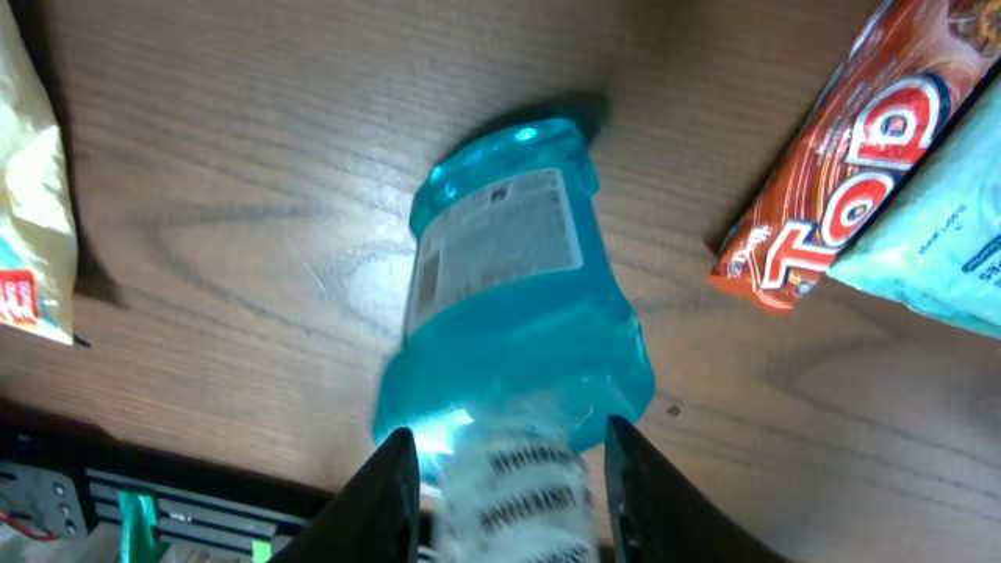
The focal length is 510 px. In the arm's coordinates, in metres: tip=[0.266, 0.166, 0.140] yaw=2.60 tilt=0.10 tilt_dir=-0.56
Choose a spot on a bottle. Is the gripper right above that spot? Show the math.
Bottle: pixel (509, 266)
Going straight down, the gripper lands at: (506, 390)
Error right in the image ≈ -0.003 m
Error up in the image ≈ 0.013 m
Image right, in the arm's axes = (cos(yaw), sin(yaw)) = (cos(2.60), sin(2.60)) = (-0.857, 0.516)
Image up, in the arm's axes = (-sin(yaw), cos(yaw)) = (-0.516, -0.857)
Move = error right × image right + error up × image up = -0.003 × (-0.857, 0.516) + 0.013 × (-0.516, -0.857) = (-0.004, -0.013) m
Target = tip + move = (0.266, 0.166) + (-0.004, -0.013) = (0.262, 0.153) m
Length of the move = √((-0.004)² + (-0.013)²) = 0.014 m
Lined up (within 0.02 m)? 0.014 < 0.02, so yes
